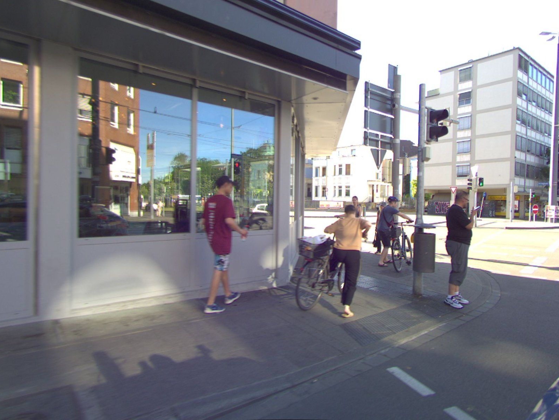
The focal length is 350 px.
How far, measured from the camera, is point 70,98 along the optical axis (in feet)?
13.3

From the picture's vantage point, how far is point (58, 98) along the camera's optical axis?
13.0ft

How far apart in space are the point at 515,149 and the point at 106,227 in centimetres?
4570

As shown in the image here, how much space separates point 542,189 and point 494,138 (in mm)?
11464

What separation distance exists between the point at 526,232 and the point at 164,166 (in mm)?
20203

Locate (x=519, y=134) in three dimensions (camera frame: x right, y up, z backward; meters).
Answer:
(28.30, 8.49, -39.99)

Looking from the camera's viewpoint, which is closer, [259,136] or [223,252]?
[223,252]

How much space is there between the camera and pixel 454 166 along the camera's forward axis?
45.9 meters

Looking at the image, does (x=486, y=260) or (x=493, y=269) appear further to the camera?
(x=486, y=260)

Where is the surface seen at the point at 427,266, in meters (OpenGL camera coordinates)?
(3.64, -1.32, -8.41)

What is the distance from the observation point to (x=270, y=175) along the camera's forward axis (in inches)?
240

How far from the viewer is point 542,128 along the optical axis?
4497 cm

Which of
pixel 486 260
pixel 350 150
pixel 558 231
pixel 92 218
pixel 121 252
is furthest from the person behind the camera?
pixel 350 150

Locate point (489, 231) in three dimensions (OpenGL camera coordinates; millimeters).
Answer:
(11158, -1090, -18093)

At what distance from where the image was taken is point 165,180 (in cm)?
2130

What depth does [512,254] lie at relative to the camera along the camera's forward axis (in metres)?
10.8

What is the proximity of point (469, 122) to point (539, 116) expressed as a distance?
9153mm

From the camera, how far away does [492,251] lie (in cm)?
1131

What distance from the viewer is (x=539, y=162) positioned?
145 ft

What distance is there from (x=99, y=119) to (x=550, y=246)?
49.9 feet

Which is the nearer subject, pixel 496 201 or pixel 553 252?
pixel 553 252

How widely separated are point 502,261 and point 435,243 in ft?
18.9

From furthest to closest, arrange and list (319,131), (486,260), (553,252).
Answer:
1. (553,252)
2. (486,260)
3. (319,131)
